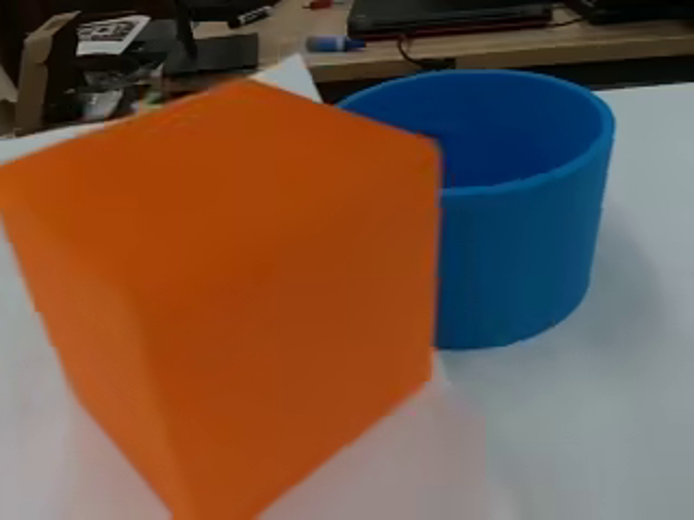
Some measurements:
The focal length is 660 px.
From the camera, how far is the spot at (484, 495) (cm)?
Approximately 29.3 centimetres.
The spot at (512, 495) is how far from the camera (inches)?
Approximately 11.5 inches.
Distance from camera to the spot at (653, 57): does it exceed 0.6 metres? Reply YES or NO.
YES.
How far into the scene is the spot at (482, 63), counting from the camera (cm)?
Approximately 111.5 centimetres.
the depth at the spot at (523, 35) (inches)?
Approximately 45.1 inches.
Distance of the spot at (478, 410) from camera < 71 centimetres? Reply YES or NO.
YES.
